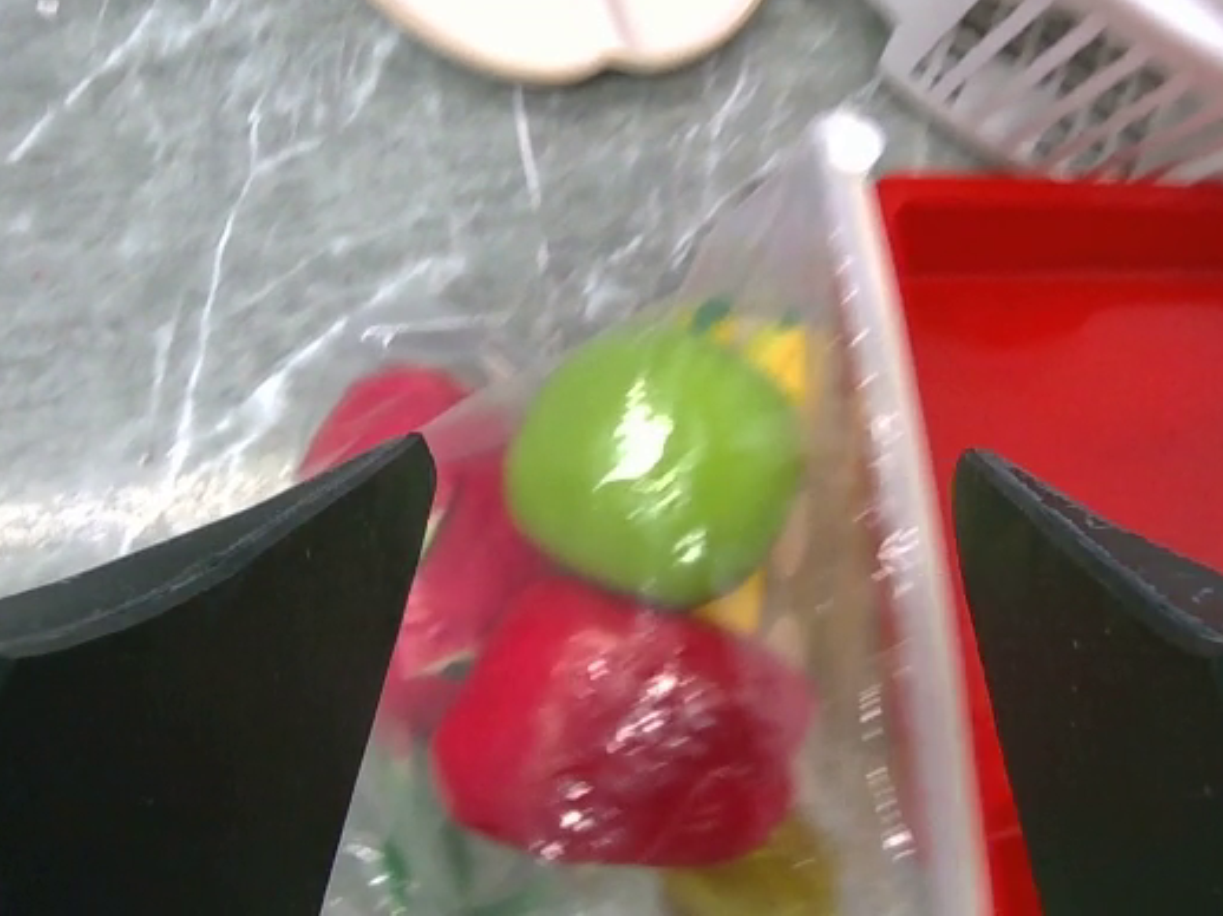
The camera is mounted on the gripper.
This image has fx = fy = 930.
What's the spatial distance between the green apple at pixel x=652, y=461 and the zipper at pixel x=884, y=494, in centimeters? Just the number.
Answer:
6.3
How long is the dragon fruit at pixel x=598, y=728 physically, in centimeters? Just the number.
Answer:
9.0
Give your best guess for how wide the dragon fruit at pixel x=598, y=728 is. (Unit: centimeters) Just the number.
Answer:
6.1
